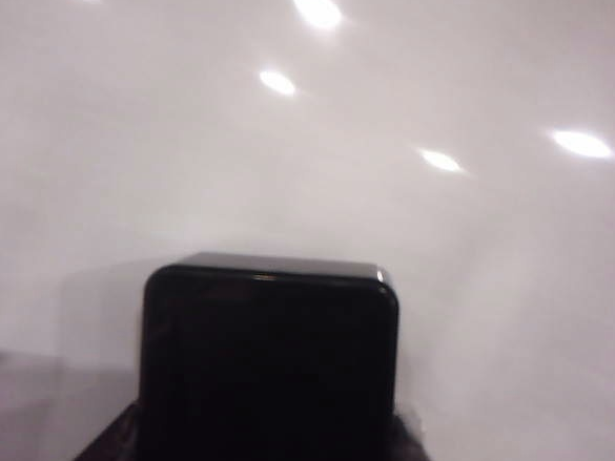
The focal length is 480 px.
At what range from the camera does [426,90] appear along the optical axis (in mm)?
120

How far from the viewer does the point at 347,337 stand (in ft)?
0.32

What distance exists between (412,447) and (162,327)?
0.05 m

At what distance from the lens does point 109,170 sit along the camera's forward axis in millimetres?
117

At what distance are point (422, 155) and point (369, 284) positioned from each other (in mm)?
41

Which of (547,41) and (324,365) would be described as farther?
(547,41)

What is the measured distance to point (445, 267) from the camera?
0.12 meters

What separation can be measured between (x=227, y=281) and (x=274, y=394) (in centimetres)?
2.5

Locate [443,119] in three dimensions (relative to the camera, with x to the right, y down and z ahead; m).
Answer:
(0.034, -0.028, 0.121)

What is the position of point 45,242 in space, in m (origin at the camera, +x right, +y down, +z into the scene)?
(-0.064, 0.003, 0.117)

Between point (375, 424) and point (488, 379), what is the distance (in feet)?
0.14

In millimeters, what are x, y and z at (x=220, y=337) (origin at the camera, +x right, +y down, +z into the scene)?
(-18, 22, 96)

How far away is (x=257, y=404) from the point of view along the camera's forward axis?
0.317ft

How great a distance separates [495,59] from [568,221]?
0.04 m

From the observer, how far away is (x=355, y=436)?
9.7 centimetres

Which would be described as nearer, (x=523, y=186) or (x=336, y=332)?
(x=336, y=332)

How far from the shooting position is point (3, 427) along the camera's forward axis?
0.391 ft

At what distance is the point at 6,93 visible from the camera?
4.52 inches

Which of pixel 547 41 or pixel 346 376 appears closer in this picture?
pixel 346 376

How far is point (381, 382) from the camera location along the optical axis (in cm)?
9.8

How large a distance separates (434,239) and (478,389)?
1.63 inches
